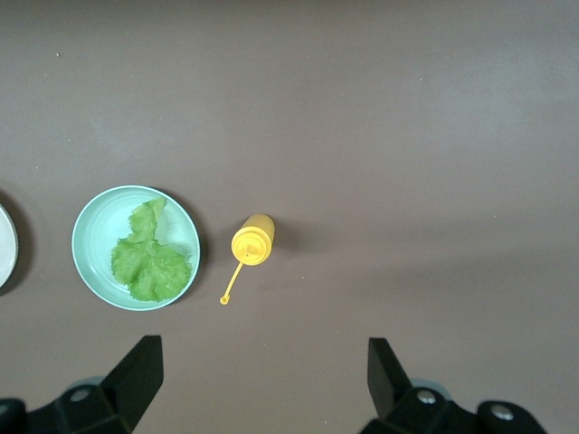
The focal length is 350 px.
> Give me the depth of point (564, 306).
Approximately 22.6 inches.
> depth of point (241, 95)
Somewhere near 20.8 inches.
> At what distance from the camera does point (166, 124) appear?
About 21.1 inches from the camera.
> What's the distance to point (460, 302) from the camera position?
Depth: 22.6 inches.
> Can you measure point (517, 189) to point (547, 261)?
It comes to 5.2 inches.
